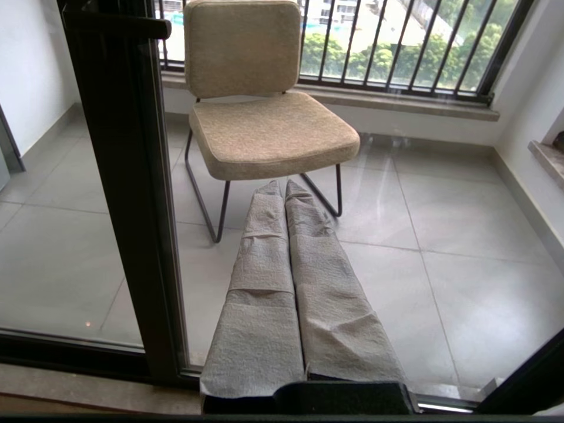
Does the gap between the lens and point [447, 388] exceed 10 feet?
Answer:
no
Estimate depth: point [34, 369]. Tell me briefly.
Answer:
The estimated depth of point [34, 369] from the camera is 3.6 feet.
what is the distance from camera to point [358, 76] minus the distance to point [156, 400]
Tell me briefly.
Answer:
Compared with point [156, 400], point [358, 76] is farther from the lens by 3.6 feet.
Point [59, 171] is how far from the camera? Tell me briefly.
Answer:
The camera sees point [59, 171] at a depth of 6.1 feet.
